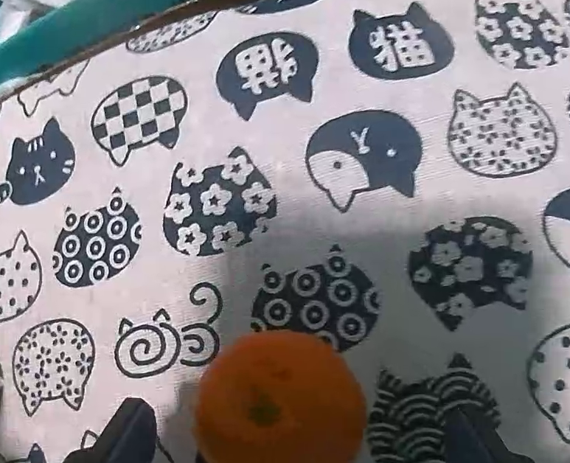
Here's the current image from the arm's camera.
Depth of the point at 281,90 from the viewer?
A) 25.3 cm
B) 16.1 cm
B)
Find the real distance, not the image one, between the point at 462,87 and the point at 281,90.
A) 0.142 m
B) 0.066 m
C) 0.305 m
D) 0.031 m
B)
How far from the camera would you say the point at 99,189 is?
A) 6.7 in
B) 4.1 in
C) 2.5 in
A)
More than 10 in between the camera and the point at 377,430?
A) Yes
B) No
B)
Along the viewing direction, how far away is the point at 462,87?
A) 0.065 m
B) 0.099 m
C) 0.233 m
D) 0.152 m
D)
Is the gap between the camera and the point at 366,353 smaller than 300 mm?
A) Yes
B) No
A)
